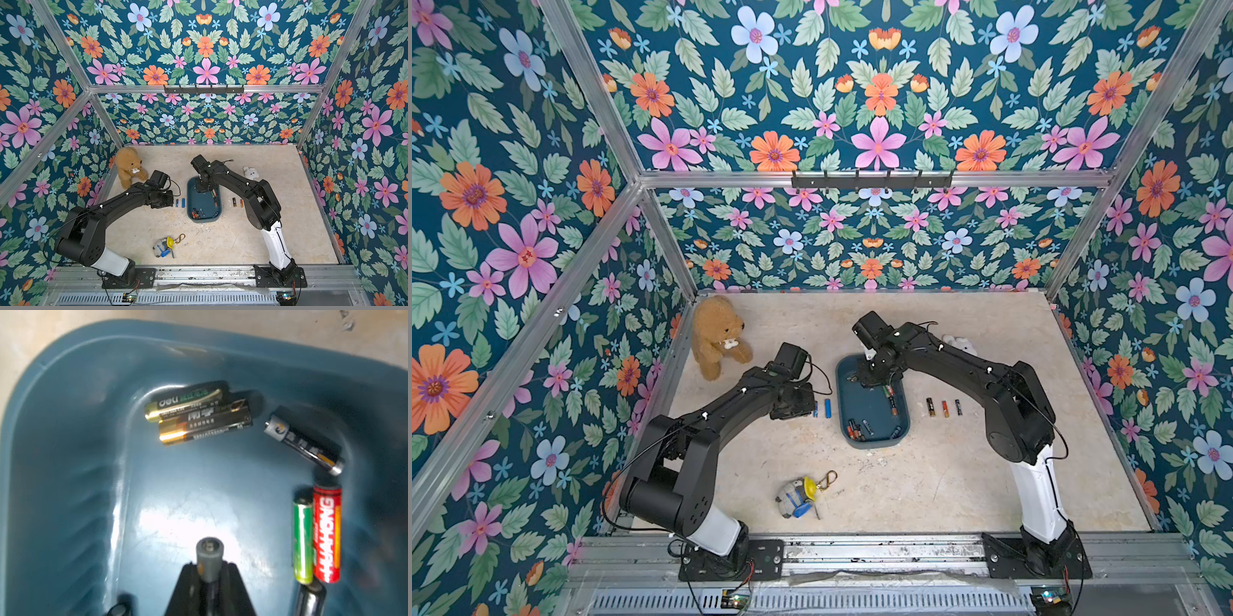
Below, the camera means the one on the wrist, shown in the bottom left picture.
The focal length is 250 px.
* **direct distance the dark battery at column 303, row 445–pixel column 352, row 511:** 1.8 inches.
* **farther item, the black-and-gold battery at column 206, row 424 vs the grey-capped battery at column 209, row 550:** The black-and-gold battery.
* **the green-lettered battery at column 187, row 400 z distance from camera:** 5.1 inches.
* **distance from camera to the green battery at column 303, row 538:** 5.5 inches.
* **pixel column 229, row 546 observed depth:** 6.1 inches.
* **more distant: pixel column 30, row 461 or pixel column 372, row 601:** Pixel column 372, row 601.
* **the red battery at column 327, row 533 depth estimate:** 5.4 inches.
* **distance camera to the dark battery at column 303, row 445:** 5.0 inches.
